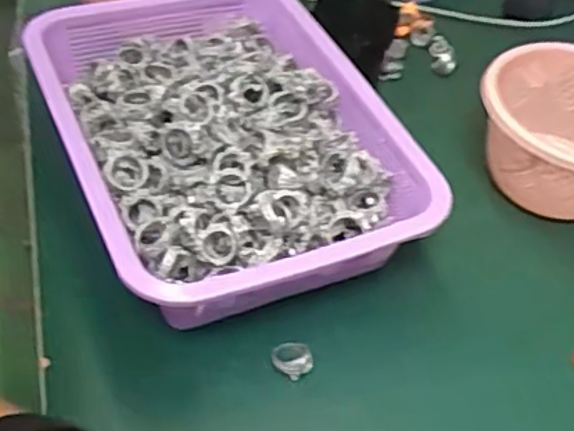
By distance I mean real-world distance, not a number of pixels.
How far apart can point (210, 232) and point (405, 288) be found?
0.477 ft

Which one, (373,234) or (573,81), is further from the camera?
(573,81)

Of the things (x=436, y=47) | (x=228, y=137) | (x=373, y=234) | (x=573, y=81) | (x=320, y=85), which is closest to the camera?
(x=373, y=234)

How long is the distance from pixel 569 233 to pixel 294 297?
23.8 centimetres

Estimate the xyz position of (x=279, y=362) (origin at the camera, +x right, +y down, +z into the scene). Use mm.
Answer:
(-5, 94, 495)

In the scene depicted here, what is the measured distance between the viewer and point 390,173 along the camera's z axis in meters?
0.542

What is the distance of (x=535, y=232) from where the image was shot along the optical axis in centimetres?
60.4

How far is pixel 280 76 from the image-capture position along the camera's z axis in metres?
0.597

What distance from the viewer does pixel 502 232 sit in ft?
1.930

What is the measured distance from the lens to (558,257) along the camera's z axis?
23.12 inches

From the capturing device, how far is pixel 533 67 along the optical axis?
2.140ft

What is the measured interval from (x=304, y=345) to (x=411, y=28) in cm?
40.9

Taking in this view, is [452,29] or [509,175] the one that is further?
[452,29]

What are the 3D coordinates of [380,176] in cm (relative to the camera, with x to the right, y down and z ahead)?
(6.5, -2.7, 53.8)

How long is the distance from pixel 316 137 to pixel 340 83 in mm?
57

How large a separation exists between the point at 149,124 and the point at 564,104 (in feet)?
1.171

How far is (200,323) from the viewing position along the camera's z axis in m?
0.498

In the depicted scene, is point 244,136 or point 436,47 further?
point 436,47

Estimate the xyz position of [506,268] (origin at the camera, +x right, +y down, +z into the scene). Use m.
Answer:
(0.161, 0.039, 0.560)

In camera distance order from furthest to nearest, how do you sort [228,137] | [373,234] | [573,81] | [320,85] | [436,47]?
[436,47]
[573,81]
[320,85]
[228,137]
[373,234]

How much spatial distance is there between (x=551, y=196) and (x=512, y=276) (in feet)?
0.256

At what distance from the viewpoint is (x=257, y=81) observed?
57.7 cm

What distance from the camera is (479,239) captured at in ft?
1.884
